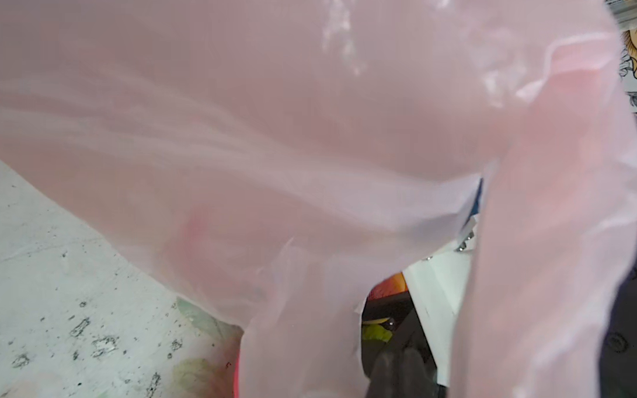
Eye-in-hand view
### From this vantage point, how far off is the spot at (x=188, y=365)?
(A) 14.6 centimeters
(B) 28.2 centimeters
(B)

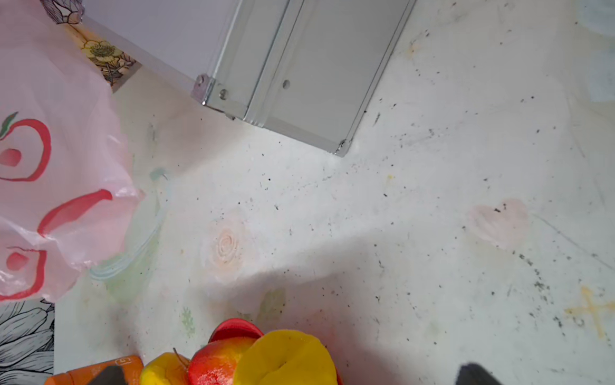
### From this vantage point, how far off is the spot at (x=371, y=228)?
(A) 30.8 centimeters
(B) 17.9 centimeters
(A)

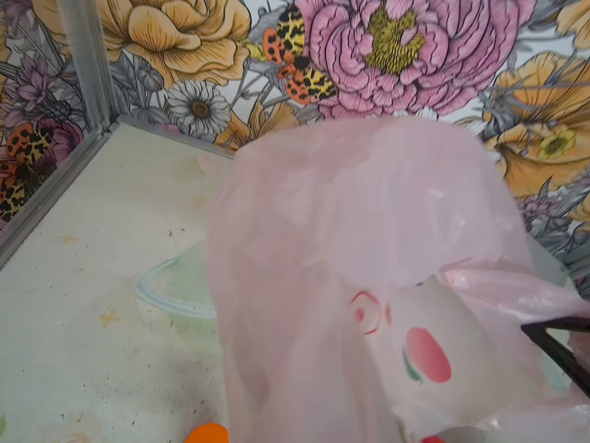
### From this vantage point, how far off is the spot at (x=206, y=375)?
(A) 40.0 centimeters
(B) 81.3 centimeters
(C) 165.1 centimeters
(A)

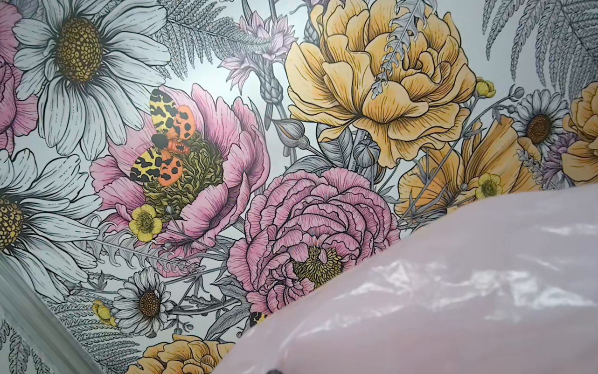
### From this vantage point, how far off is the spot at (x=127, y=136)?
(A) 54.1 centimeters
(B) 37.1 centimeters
(A)

